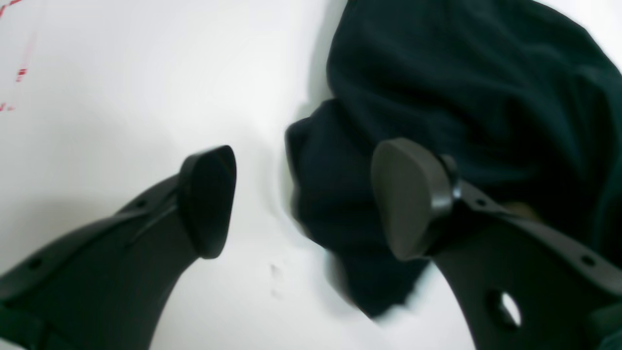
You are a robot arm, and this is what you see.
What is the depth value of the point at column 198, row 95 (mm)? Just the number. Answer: 251
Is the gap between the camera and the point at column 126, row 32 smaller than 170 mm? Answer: No.
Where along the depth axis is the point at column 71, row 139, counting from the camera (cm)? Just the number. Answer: 23.0
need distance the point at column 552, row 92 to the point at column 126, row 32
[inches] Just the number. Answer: 15.5
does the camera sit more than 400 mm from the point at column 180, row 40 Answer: No.
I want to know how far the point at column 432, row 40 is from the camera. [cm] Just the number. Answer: 22.0
